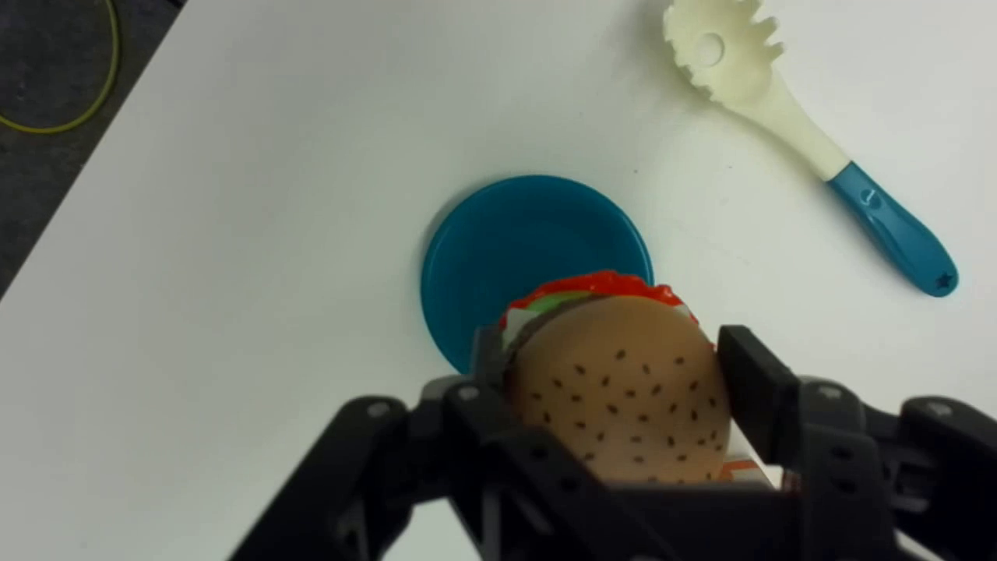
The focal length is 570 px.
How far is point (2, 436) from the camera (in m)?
0.29
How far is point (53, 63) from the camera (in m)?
1.05
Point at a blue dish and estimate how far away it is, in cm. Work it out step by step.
Pixel: (534, 232)
Edge pixels: (422, 305), (621, 210)
Size in pixels = sqrt((621 - 422)^2 + (305 - 210)^2) = 221 px
Actual size ≈ 9.4 cm
Distance from the camera = focal length * actual size / size in pixels = 570 * 9.4 / 221 = 24.2 cm
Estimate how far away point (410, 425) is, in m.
0.12
